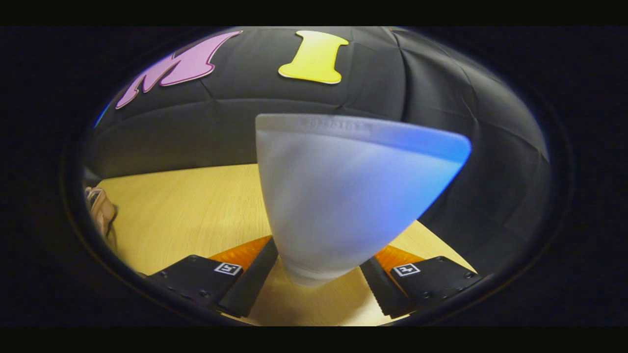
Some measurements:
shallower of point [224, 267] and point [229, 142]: point [224, 267]
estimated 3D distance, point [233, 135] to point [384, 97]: 0.518 metres
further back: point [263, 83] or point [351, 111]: point [351, 111]
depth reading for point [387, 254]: 0.100 metres
